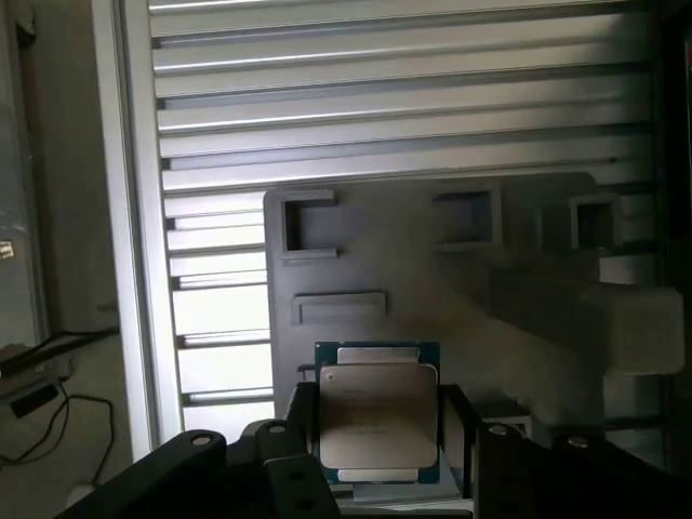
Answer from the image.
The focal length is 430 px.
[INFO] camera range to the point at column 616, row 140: 28cm.
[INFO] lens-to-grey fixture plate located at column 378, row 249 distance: 27cm.
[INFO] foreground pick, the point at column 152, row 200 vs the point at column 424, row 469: The point at column 424, row 469.
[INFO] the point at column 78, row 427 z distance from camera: 114cm.
